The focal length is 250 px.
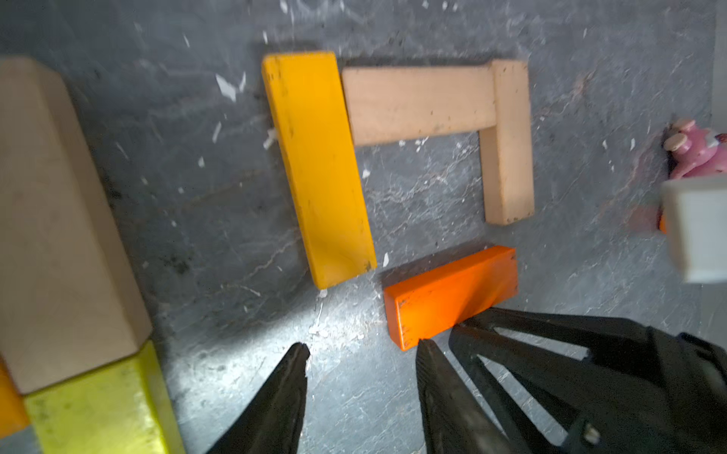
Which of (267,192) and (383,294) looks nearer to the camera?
(267,192)

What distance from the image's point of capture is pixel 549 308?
0.661 ft

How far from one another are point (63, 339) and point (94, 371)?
1.3 cm

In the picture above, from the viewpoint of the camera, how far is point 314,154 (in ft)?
0.343

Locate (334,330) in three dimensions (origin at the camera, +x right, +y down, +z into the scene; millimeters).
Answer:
(-14, 54, 129)

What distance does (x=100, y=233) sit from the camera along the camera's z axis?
82 mm

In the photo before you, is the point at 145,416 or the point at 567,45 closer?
the point at 145,416

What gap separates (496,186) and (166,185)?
0.166 m

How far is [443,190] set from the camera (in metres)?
0.150

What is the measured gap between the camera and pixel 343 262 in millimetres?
113

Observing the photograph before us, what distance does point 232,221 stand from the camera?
10.7 centimetres

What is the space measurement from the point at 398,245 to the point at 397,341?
47 mm

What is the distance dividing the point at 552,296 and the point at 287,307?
20.5 centimetres

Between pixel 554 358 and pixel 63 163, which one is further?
pixel 554 358

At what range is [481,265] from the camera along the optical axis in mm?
146

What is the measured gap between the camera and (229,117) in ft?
0.342

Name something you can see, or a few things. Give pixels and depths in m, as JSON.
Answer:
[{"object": "yellow block", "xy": [319, 168], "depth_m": 0.106}]

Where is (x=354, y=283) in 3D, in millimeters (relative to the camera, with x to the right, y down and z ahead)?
(-4, 32, 131)
